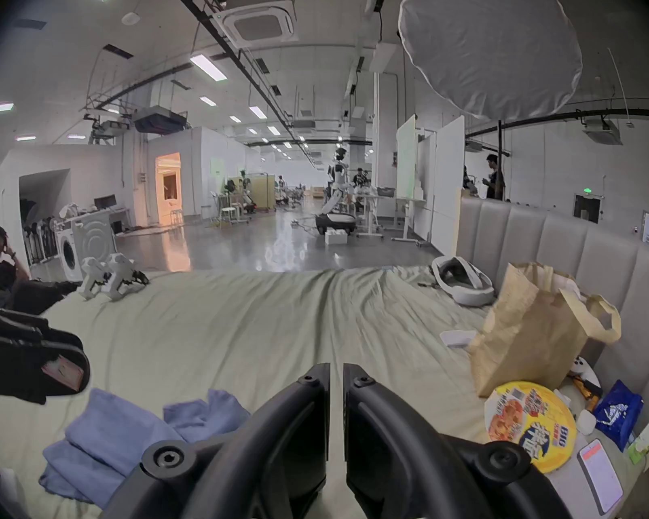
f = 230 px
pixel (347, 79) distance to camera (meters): 5.28
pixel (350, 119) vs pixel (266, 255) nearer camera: pixel (266, 255)
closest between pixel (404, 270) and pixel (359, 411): pixel (359, 411)
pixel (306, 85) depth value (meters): 5.62
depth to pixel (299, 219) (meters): 5.45
